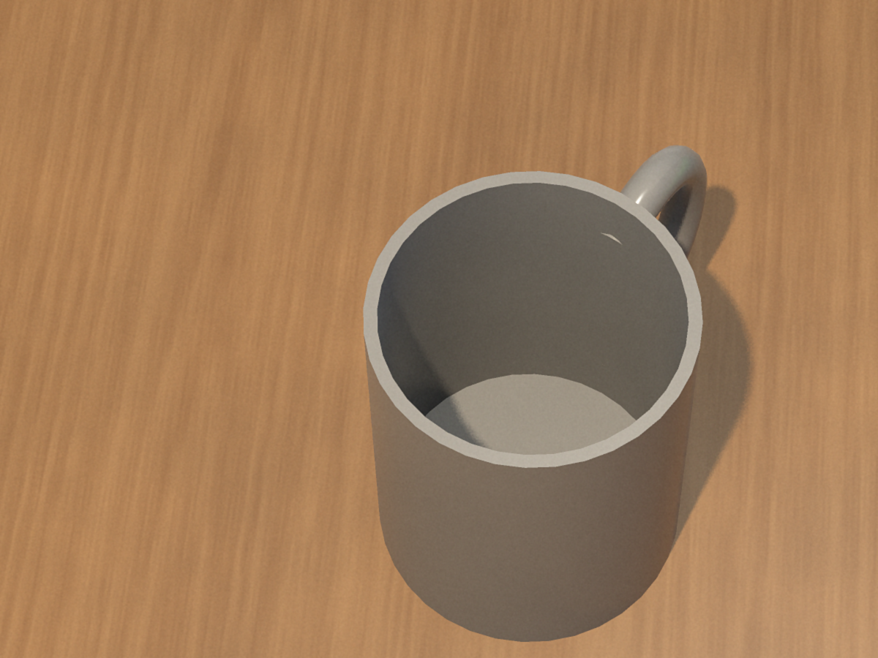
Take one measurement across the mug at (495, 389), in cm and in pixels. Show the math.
Actual size ~ 7.0 cm
Edges: (368, 386), (693, 396)
Size in the image = sqrt((693 - 368)**2 + (396 - 386)**2) = 325 px
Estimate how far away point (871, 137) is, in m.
0.749
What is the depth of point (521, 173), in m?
0.635
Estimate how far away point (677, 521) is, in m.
0.688
